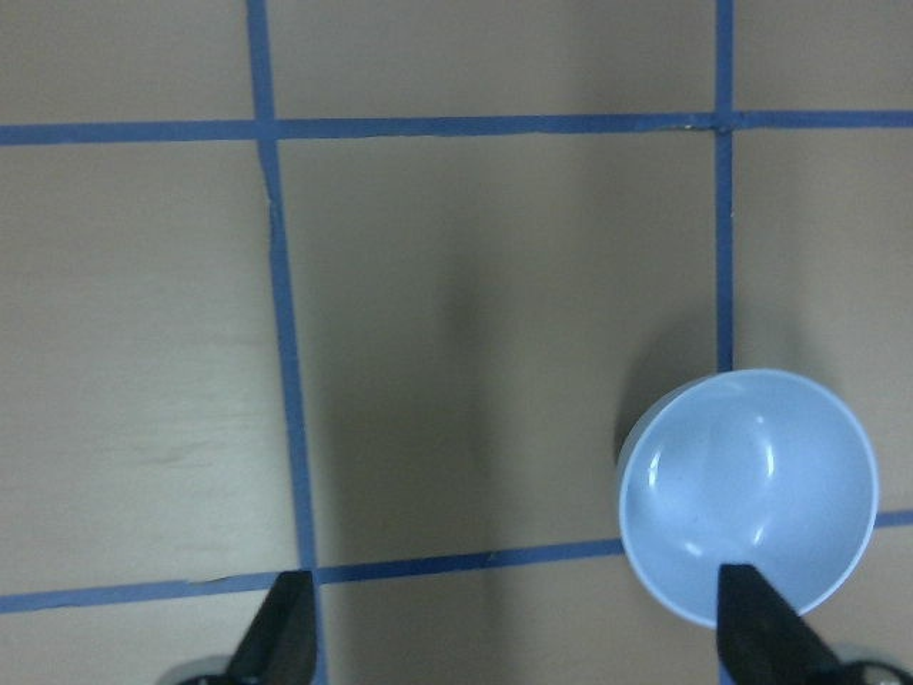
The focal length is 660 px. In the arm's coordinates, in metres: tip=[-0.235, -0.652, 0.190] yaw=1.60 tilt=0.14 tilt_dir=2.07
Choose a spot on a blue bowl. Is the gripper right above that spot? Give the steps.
Blue bowl: pixel (749, 467)
Where the gripper would land: (440, 433)
Error right in the picture: about 0.174 m
Error up in the picture: about -0.025 m
Picture right, in the arm's axes = (cos(yaw), sin(yaw)) = (cos(1.60), sin(1.60)) = (-0.029, 1.000)
Picture up, in the arm's axes = (-sin(yaw), cos(yaw)) = (-1.000, -0.029)
Move = error right * picture right + error up * picture up = 0.174 * (-0.029, 1.000) + (-0.025) * (-1.000, -0.029) = (0.020, 0.175) m
Target = tip + move = (-0.235, -0.652) + (0.020, 0.175) = (-0.215, -0.477) m
Length of the move = sqrt(0.020^2 + 0.175^2) = 0.176 m
Lined up (within 0.02 m)? 0.176 >= 0.02, so no
